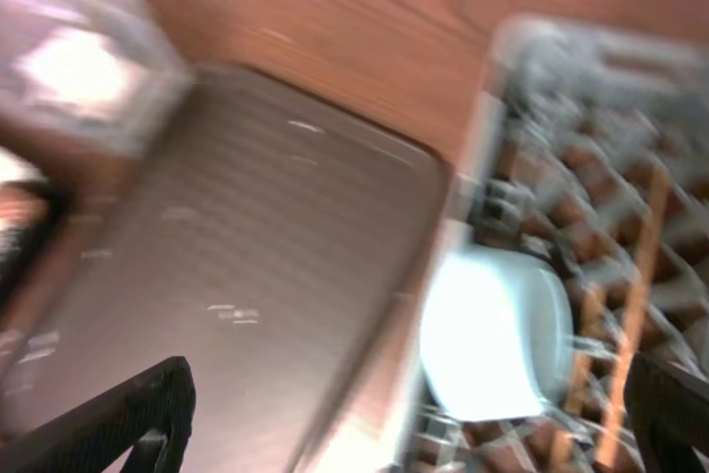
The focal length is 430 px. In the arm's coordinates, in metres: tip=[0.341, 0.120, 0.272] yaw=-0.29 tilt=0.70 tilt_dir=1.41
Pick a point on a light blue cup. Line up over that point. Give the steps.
Light blue cup: pixel (493, 330)
Where the gripper would land: (438, 365)
Gap right in the picture ≈ 0.031 m
Gap up in the picture ≈ 0.020 m
Picture right, in the arm's axes = (cos(yaw), sin(yaw)) = (cos(-0.29), sin(-0.29)) = (0.958, -0.286)
Picture up, in the arm's axes = (-sin(yaw), cos(yaw)) = (0.286, 0.958)
Move = gap right * picture right + gap up * picture up = 0.031 * (0.958, -0.286) + 0.020 * (0.286, 0.958) = (0.035, 0.010) m
New position = tip + move = (0.341, 0.120) + (0.035, 0.010) = (0.376, 0.130) m
Distance to move = sqrt(0.035^2 + 0.010^2) = 0.036 m
Already lined up (within 0.02 m)? 0.036 >= 0.02, so no
